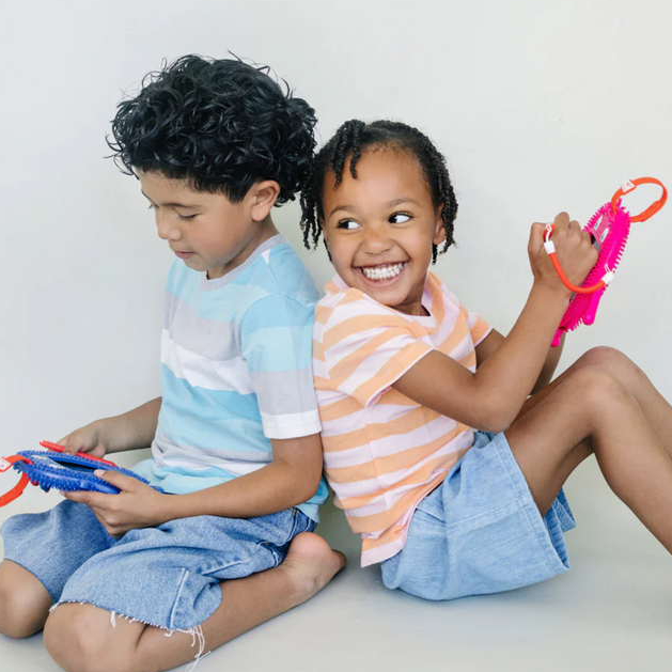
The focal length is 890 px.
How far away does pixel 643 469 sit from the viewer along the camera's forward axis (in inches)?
42.9

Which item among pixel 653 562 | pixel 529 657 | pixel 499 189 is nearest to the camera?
pixel 529 657

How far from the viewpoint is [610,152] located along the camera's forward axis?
1.55 m

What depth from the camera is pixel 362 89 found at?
61.3 inches

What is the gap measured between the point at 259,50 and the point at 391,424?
75 centimetres

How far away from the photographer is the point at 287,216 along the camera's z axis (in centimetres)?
156

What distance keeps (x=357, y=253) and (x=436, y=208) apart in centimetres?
15

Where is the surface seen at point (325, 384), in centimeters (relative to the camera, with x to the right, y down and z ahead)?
(-1, 6, 116)

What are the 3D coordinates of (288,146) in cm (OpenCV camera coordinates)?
(-6, -26, 123)

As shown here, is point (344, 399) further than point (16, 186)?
No

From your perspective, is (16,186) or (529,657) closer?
(529,657)

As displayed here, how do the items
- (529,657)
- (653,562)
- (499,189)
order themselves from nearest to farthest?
1. (529,657)
2. (653,562)
3. (499,189)

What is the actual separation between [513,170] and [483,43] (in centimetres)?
22

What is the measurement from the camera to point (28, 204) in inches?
60.7

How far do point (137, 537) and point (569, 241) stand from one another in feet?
2.16

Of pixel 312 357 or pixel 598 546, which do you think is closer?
pixel 312 357

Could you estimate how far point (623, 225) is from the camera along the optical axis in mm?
1120

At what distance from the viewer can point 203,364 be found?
124 cm

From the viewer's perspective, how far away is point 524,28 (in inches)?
60.2

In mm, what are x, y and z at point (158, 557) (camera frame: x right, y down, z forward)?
(-216, 269, 1086)

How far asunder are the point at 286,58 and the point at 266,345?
64 cm

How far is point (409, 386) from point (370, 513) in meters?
0.20

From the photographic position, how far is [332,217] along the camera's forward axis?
120 centimetres
